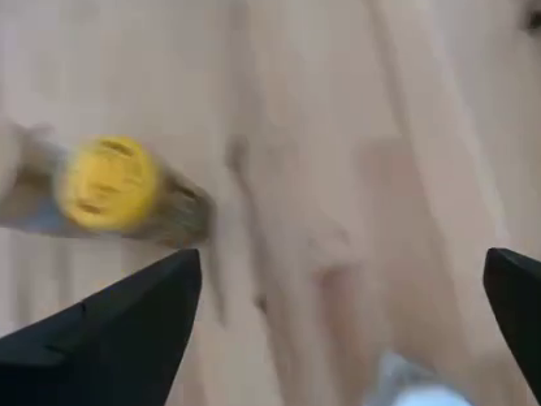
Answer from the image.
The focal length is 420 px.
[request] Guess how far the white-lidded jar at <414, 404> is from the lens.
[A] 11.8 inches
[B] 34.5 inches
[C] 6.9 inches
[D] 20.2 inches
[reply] C
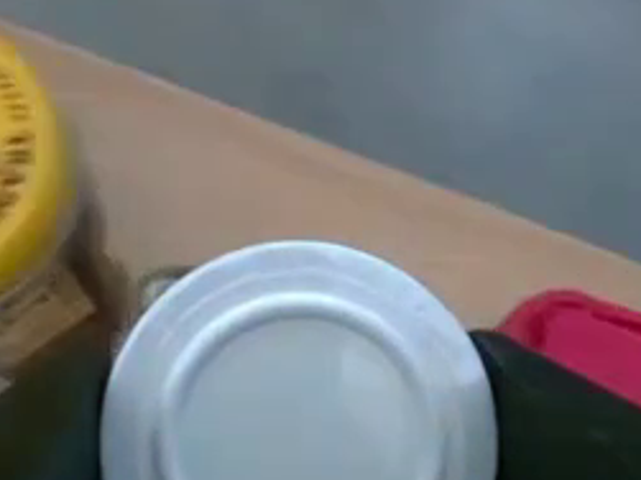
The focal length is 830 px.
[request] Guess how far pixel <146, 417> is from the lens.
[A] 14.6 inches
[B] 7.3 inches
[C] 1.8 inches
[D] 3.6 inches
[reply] D
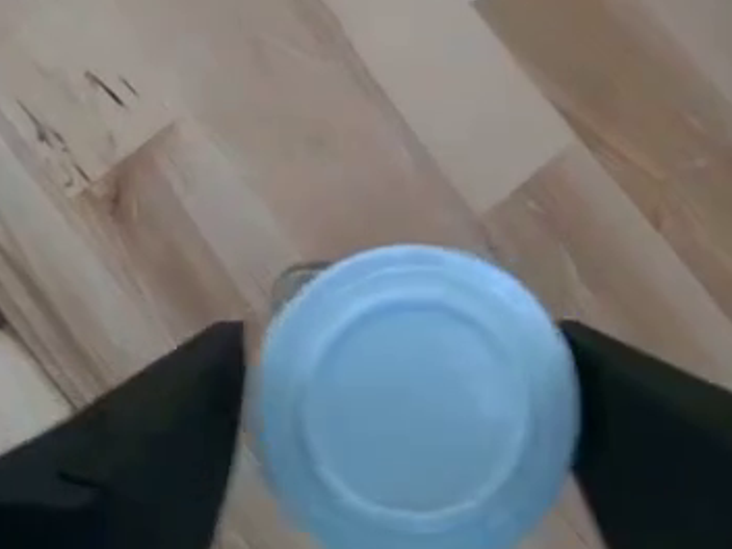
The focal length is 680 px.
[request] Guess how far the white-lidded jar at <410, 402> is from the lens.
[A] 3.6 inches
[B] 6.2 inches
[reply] A
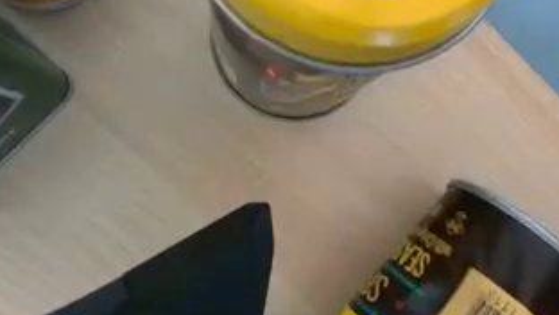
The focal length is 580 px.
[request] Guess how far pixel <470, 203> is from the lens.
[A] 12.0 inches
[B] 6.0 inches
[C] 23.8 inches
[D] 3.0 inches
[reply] B
